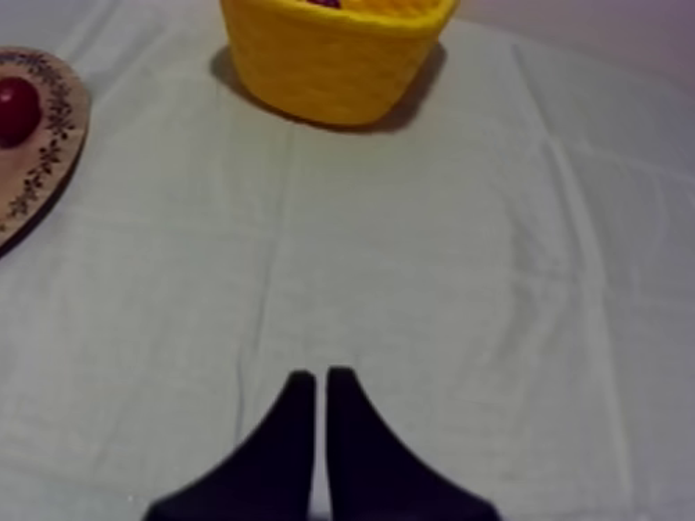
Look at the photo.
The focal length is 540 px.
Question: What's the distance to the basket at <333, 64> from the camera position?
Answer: 35.8 centimeters.

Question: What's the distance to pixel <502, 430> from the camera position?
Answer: 28.1 centimeters.

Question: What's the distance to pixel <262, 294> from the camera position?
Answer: 31.1 centimeters.

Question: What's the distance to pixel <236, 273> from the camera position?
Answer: 31.7 centimeters.

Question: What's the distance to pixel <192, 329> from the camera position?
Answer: 28.8 centimeters.

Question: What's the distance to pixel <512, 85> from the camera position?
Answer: 51.7 centimeters.

